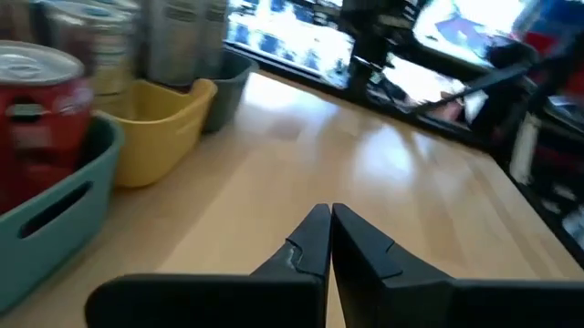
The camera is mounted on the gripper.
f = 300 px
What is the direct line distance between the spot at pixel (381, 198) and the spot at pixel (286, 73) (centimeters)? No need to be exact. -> Just about 41 cm.
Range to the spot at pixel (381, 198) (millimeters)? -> Roughly 376 mm.
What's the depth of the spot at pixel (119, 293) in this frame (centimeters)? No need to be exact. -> Depth: 4 cm.
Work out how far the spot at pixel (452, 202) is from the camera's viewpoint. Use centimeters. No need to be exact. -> It's 42 cm away.
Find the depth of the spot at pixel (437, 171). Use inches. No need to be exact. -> The depth is 19 in.
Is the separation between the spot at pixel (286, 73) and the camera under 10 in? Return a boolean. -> false
